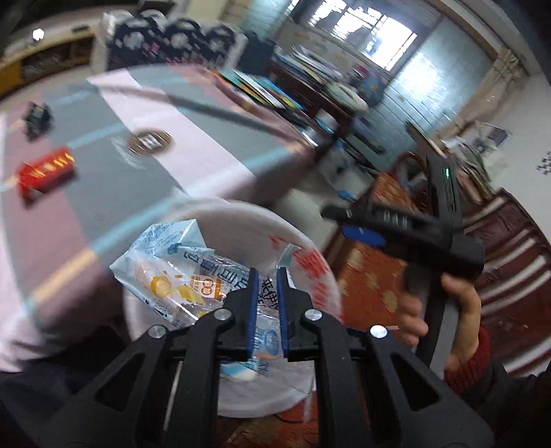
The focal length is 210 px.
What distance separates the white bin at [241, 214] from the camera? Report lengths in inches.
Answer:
~11.6 in
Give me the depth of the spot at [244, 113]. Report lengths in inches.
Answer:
~19.2 in
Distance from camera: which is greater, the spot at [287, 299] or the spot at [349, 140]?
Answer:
the spot at [349, 140]
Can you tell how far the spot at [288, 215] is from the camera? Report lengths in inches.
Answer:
~41.0 in
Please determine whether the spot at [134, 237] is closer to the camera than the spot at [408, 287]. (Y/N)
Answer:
N
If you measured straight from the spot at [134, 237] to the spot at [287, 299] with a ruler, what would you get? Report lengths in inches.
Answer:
~8.0 in
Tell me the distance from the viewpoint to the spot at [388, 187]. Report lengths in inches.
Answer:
~36.6 in
